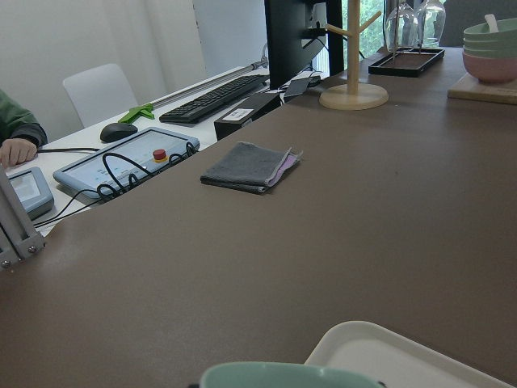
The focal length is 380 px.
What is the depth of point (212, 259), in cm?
43.9
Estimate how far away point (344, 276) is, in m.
0.39
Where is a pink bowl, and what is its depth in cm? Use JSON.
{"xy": [494, 70], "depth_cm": 73.8}
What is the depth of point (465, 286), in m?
0.36
